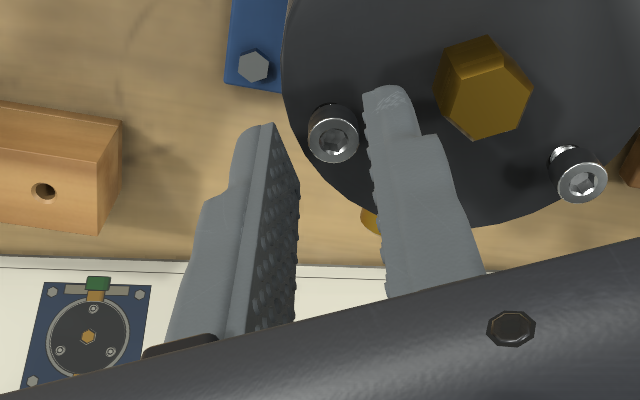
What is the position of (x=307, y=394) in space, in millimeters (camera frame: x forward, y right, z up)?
(62, -1, -20)

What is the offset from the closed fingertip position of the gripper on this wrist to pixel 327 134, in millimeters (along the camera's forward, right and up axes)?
(2, -1, 2)

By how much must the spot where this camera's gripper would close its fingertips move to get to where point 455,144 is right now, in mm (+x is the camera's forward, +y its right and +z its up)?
(13, 35, 0)

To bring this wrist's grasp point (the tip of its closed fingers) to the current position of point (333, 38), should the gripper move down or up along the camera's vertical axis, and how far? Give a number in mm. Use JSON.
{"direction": "up", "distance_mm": 25}

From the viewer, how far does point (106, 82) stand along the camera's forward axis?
1.011ft

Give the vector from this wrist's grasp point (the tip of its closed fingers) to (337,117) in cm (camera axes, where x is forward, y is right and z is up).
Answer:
(-0.5, 0.2, 0.5)

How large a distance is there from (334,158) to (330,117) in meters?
0.011

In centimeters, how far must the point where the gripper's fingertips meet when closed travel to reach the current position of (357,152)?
1.7

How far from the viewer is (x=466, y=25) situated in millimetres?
150

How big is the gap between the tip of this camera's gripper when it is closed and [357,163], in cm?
1.9

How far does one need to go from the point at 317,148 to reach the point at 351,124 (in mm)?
11

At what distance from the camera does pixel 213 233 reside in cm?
11.7

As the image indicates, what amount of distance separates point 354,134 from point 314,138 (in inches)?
0.40

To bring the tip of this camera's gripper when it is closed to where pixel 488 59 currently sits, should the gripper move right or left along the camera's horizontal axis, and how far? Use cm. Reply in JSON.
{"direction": "right", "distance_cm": 3.6}

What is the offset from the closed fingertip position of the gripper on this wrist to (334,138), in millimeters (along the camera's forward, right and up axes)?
(3, 1, 1)

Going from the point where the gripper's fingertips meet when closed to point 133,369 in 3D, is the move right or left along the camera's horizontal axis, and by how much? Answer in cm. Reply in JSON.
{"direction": "left", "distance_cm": 2.5}

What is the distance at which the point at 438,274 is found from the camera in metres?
0.087

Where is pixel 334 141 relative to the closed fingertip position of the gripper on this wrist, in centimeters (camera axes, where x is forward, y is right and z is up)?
(0.3, 0.1, 0.0)

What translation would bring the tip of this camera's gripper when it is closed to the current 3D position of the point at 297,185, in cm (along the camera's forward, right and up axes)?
(0.2, -0.8, -1.2)

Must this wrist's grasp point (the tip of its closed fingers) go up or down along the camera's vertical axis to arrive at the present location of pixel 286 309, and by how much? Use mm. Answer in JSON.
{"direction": "down", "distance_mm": 36}
